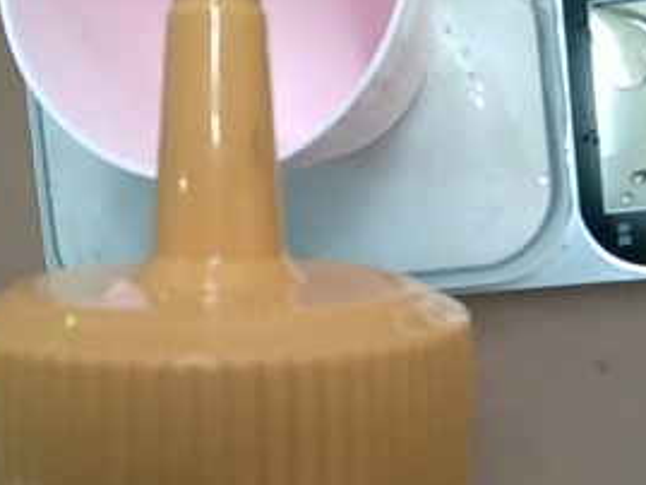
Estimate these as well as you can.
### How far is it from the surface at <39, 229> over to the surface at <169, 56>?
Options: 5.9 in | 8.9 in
8.9 in

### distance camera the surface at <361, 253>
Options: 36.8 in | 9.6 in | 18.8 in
9.6 in

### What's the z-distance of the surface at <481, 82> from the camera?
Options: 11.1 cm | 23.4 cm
23.4 cm

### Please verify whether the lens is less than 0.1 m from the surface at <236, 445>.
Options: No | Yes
Yes

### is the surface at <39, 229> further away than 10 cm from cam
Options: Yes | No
Yes

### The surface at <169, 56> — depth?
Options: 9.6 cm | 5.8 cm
9.6 cm

